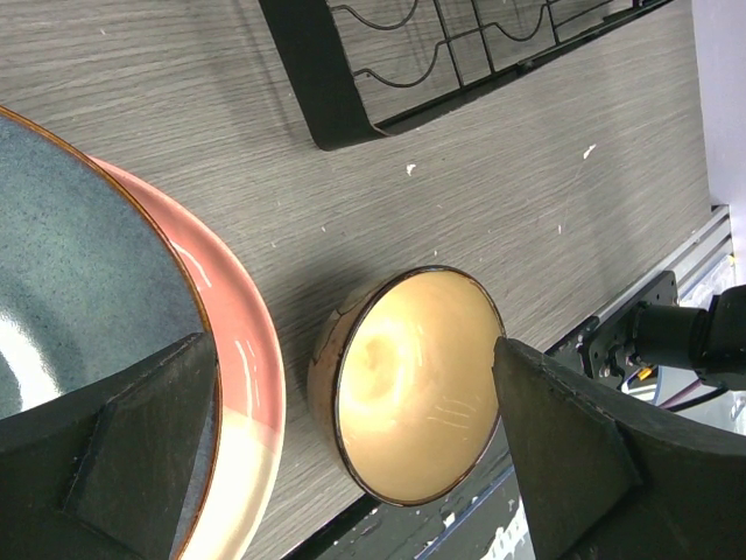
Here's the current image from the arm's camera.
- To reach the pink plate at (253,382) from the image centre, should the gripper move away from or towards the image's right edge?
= away from
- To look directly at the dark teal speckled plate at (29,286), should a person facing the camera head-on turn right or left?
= right
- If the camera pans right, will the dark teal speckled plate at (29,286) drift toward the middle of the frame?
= no
